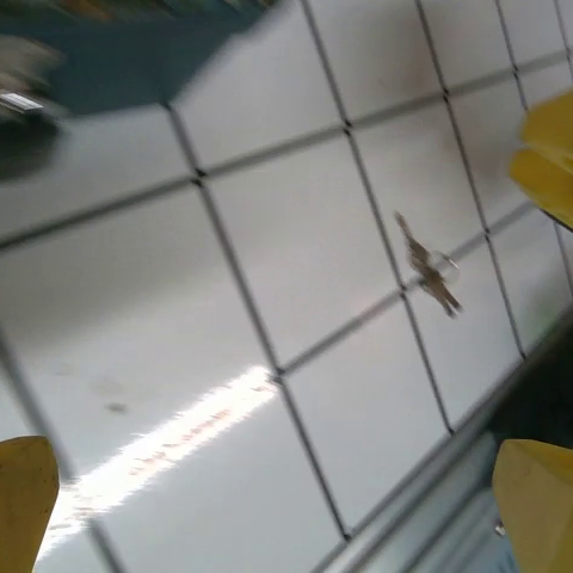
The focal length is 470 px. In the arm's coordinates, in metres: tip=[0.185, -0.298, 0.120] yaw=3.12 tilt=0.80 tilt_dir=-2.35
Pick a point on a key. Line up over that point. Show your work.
Key: pixel (433, 283)
Spot straight below the gripper: (109, 397)
Offset right in the image ≈ 0.199 m
Offset up in the image ≈ 0.057 m
Image right, in the arm's axes = (cos(yaw), sin(yaw)) = (cos(3.12), sin(3.12)) = (-1.000, 0.022)
Image up, in the arm's axes = (-sin(yaw), cos(yaw)) = (-0.022, -1.000)
Move = offset right × image right + offset up × image up = 0.199 × (-1.000, 0.022) + 0.057 × (-0.022, -1.000) = (-0.200, -0.053) m
New position = tip + move = (0.185, -0.298) + (-0.200, -0.053) = (-0.015, -0.351) m
Distance to move = √((-0.200)² + (-0.053)²) = 0.207 m
Lined up before moving (within 0.02 m)? 0.207 ≥ 0.02, so no
